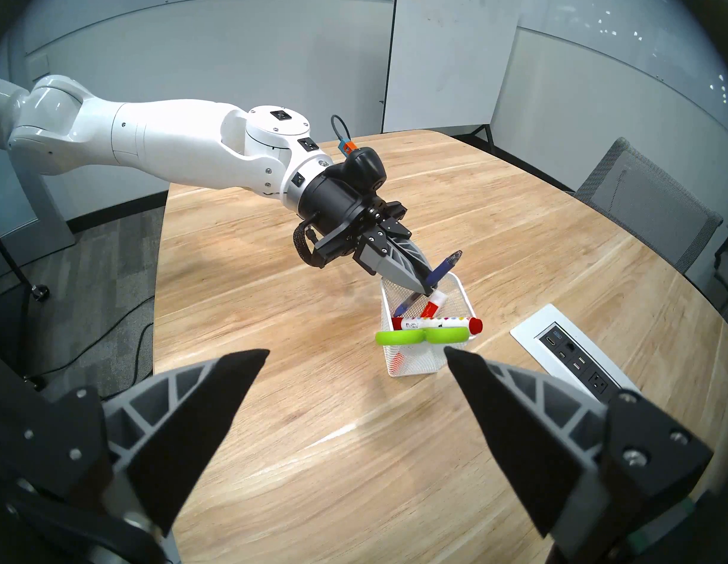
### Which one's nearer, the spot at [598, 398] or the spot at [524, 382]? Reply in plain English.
The closer one is the spot at [524, 382].

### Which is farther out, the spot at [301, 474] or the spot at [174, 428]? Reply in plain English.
The spot at [301, 474] lies farther out.

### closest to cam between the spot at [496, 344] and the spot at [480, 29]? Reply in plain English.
Going with the spot at [496, 344].

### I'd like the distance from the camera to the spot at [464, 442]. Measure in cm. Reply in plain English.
The camera is 32.2 centimeters from the spot at [464, 442].

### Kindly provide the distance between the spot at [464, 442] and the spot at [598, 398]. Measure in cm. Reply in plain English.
Around 22.2 centimeters.

